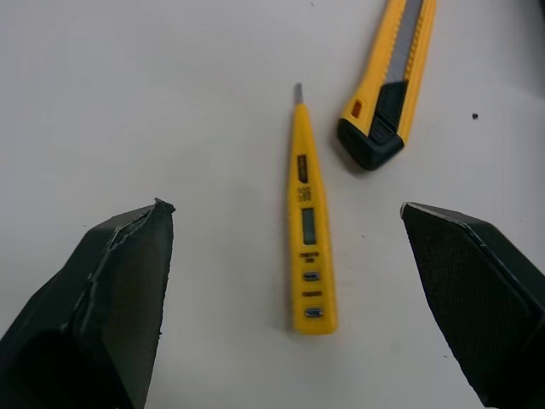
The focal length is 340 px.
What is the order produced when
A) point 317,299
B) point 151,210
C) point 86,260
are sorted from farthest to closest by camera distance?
point 317,299 → point 151,210 → point 86,260

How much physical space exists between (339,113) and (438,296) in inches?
4.73

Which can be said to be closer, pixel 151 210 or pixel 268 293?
pixel 151 210

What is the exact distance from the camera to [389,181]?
16.7 centimetres

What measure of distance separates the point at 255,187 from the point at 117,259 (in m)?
0.107

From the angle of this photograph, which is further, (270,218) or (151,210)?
(270,218)

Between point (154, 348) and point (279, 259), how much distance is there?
8.4 cm

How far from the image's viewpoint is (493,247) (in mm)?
65

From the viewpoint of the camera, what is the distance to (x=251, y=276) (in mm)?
154

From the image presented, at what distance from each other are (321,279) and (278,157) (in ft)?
0.215

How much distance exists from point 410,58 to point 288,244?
0.397ft

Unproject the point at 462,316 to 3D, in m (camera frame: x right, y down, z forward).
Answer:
(0.041, 0.025, 0.072)

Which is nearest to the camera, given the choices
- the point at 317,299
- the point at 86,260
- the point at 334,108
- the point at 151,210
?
the point at 86,260

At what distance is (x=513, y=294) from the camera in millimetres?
59

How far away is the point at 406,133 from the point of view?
16.6 cm

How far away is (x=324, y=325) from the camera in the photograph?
13.9cm

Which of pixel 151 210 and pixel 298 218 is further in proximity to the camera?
pixel 298 218

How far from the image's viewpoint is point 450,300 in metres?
0.076

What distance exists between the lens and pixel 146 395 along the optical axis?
72 mm

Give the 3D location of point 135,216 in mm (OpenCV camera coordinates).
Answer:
(-32, 3, 76)

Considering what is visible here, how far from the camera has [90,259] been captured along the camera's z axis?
0.199 feet

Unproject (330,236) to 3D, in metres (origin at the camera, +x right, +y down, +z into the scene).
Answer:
(0.027, 0.015, 0.157)
